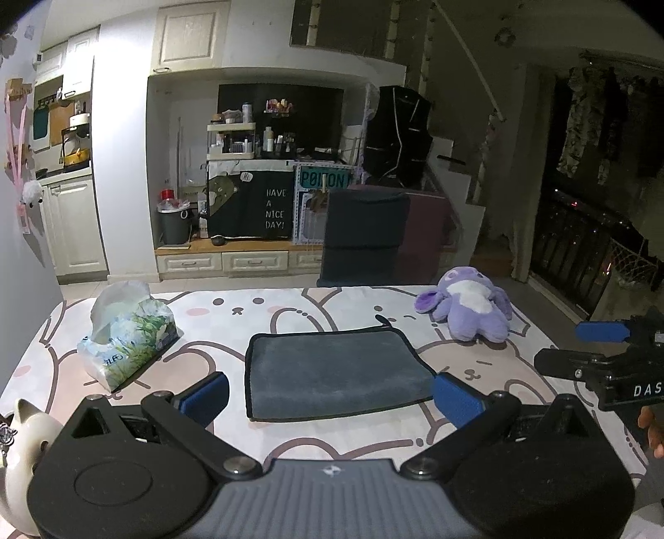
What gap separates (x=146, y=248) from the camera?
193.6cm

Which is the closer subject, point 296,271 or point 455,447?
point 455,447

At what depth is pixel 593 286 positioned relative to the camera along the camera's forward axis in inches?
79.59

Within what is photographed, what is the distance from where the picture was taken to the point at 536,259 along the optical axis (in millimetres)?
2687

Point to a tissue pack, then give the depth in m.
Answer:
(125, 336), 0.408 m

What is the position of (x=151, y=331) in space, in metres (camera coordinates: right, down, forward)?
(-0.295, 0.048, 0.448)

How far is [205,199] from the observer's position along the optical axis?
2032 mm

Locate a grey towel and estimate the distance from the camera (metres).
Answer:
(336, 373), 0.488 metres

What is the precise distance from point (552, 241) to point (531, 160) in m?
0.824

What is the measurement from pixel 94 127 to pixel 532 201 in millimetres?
3726

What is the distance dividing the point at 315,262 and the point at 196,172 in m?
1.225

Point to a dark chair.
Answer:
[365, 236]

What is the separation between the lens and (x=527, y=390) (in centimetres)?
49.2

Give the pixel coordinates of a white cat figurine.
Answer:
(25, 452)

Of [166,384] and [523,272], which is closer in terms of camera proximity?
[166,384]

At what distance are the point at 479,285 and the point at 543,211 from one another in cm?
273.2

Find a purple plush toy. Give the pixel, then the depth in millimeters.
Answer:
[469,309], 599 millimeters

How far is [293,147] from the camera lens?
1955mm

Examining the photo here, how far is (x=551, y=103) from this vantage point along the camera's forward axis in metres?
1.916

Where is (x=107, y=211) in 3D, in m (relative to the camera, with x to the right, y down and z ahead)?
(-1.580, -0.644, 1.704)

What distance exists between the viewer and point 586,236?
6.705ft

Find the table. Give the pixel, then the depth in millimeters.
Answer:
[332,302], 683 millimeters

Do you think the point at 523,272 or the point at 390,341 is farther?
the point at 523,272
